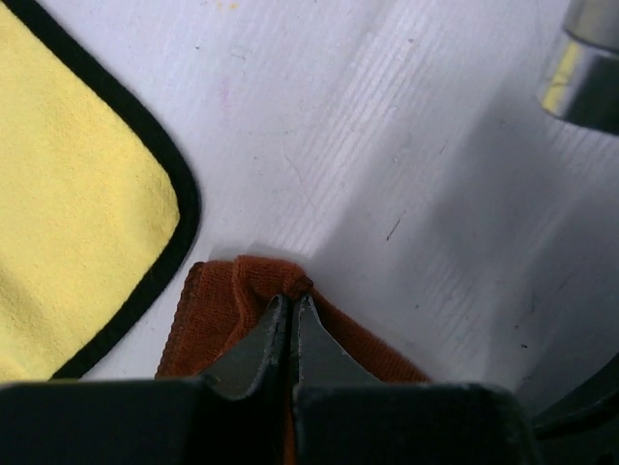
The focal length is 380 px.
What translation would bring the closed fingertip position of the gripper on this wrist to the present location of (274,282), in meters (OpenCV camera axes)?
(-0.009, -0.005, 0.008)

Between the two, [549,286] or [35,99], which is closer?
[549,286]

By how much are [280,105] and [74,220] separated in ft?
0.346

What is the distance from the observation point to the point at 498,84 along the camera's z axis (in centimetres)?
12.6

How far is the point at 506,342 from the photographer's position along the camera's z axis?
0.143 metres

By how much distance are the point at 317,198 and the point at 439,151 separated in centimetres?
4.7

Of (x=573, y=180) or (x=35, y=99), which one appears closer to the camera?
(x=573, y=180)

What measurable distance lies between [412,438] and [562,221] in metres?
0.129

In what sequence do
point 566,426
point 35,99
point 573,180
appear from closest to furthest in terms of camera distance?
point 566,426 → point 573,180 → point 35,99

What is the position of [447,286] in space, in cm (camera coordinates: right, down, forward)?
(5.0, 1.9, 14.3)

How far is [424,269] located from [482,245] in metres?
0.023

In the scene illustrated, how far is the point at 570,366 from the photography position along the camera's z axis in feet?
0.459

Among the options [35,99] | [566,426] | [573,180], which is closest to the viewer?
[566,426]

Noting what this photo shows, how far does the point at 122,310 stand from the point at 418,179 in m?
0.140

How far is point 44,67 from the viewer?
153 millimetres

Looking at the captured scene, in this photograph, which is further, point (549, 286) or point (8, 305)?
point (8, 305)

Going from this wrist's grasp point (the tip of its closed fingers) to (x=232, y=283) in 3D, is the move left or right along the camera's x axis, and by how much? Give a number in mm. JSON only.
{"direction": "left", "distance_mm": 27}

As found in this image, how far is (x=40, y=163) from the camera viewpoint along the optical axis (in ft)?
0.534

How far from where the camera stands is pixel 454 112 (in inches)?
5.13

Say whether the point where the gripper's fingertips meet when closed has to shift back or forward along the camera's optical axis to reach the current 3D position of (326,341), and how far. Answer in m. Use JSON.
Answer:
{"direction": "back", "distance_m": 0.054}

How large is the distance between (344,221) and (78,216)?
117 millimetres

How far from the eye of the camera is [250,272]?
15.6 cm

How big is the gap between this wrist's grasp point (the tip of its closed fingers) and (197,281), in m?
0.043

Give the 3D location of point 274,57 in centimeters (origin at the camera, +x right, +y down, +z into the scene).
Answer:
(-1.5, -6.5, 13.8)

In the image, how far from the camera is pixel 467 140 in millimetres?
131

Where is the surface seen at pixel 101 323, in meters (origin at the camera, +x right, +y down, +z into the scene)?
(-0.100, 0.040, 0.173)

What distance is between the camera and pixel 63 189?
163 mm
